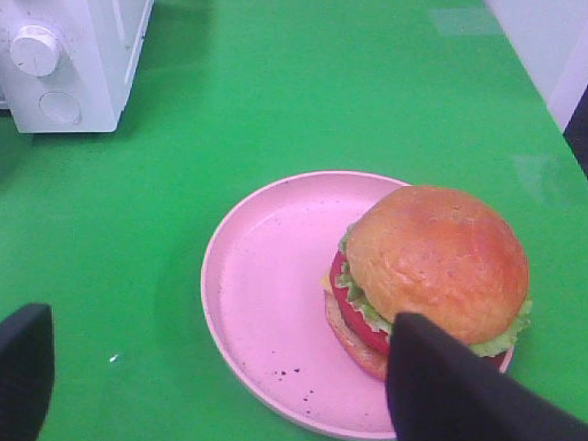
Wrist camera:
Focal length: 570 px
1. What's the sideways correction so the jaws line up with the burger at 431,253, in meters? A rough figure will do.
0.11 meters right
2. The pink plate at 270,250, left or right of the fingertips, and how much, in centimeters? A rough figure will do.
4 centimeters right
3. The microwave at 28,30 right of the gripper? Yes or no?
No
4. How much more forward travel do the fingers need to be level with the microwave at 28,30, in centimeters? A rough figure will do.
36 centimeters
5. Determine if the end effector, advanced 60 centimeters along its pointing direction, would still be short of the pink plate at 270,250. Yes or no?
No
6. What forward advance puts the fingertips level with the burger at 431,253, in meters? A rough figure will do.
0.18 meters
